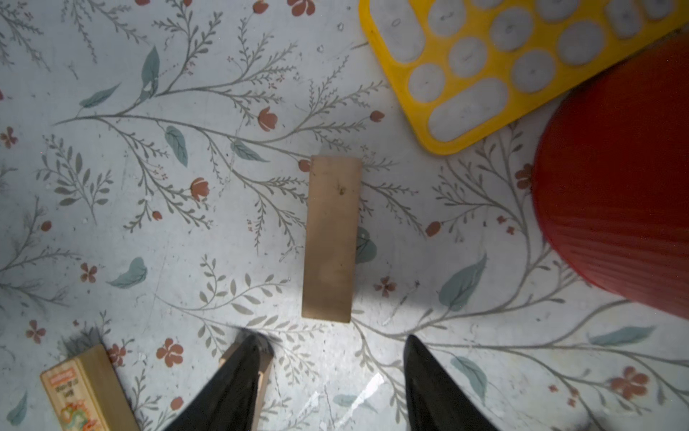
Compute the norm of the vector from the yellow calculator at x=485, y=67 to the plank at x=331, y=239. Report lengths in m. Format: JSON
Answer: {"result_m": 0.100}
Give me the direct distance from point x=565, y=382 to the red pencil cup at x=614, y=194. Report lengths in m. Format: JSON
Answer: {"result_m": 0.096}
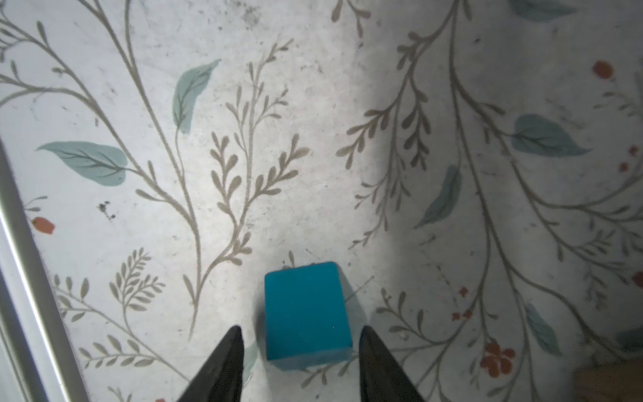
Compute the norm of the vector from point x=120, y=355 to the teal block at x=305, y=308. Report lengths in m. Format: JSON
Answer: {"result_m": 0.085}
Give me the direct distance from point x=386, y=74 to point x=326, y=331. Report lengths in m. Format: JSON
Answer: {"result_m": 0.091}
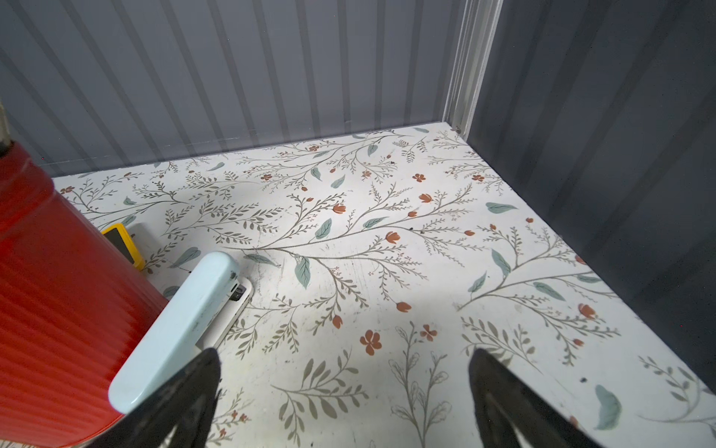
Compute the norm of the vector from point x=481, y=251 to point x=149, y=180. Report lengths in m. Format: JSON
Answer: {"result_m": 0.458}
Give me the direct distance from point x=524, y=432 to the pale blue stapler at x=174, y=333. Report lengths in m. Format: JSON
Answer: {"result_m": 0.192}
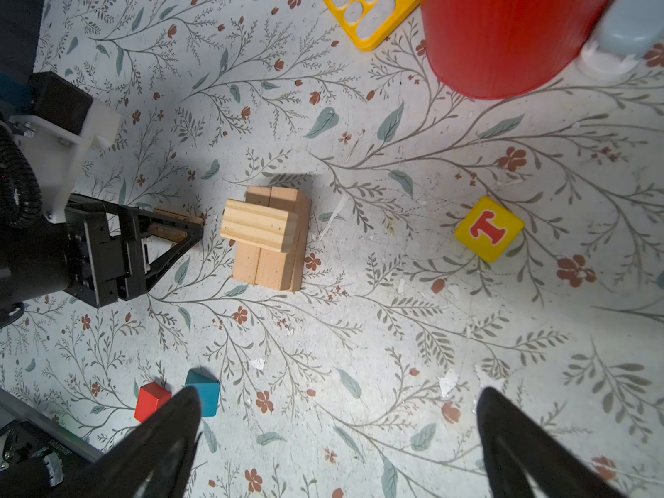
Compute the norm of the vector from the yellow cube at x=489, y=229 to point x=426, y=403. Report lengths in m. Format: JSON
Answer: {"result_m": 0.120}
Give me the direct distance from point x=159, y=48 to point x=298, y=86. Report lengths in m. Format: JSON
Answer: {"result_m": 0.218}
